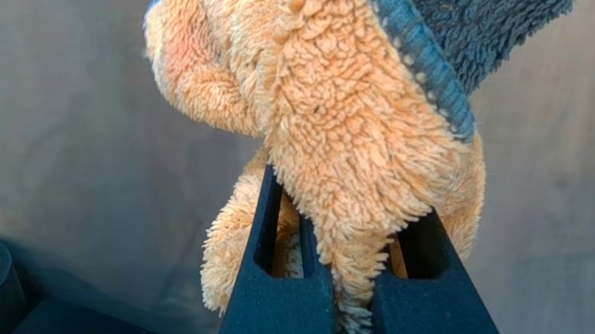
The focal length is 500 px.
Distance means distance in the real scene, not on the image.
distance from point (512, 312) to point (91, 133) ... 47.1 centimetres
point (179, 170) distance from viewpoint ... 46.4 centimetres
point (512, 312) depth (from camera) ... 54.3 centimetres
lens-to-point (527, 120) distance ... 43.8 centimetres
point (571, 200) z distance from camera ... 47.7 centimetres
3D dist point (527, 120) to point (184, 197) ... 32.6 centimetres
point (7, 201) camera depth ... 47.6 centimetres
